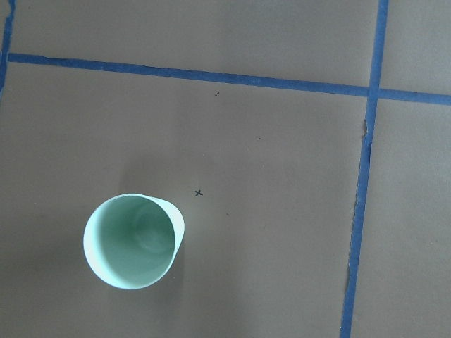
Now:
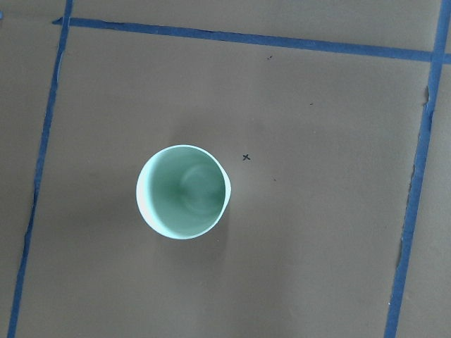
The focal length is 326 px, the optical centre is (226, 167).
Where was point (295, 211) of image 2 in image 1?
[249, 244]
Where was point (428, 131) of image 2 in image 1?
[367, 162]
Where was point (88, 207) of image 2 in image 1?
[37, 251]
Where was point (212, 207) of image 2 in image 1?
[166, 245]
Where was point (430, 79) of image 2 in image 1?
[367, 113]
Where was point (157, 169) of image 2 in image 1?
[105, 217]
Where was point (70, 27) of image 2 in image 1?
[8, 62]
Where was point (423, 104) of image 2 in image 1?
[362, 137]
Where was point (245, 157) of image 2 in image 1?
[197, 193]
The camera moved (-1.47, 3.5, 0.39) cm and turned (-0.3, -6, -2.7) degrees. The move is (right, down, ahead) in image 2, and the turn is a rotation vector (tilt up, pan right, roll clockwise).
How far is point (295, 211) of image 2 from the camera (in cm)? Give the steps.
In image 1: (249, 244)
Lens distortion: small
With the camera's turn undone = (249, 244) rotated by (0.3, 6, 2.7) degrees = (280, 245)
Parallax in y = 245 - 211 = 34 px
Pixels from centre = 245 - 167 = 78 px
Depth = (focal length × move down - pixels from centre × move ahead) / parallax = (326 × 3.5 - 78 × 0.39) / 34 = (1141 - 30.42) / 34 = 1110.58 / 34 = 32.7 cm
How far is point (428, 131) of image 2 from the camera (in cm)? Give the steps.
In image 1: (367, 162)
Lens distortion: small
With the camera's turn undone = (367, 162) rotated by (0.3, 6, 2.7) degrees = (410, 168)
Parallax in y = 168 - 131 = 37 px
Pixels from centre = 168 - 167 = 1 px
Depth = (focal length × move down - pixels from centre × move ahead) / parallax = (326 × 3.5 - 1 × 0.39) / 37 = (1141 - 0.39) / 37 = 1140.61 / 37 = 30.8 cm
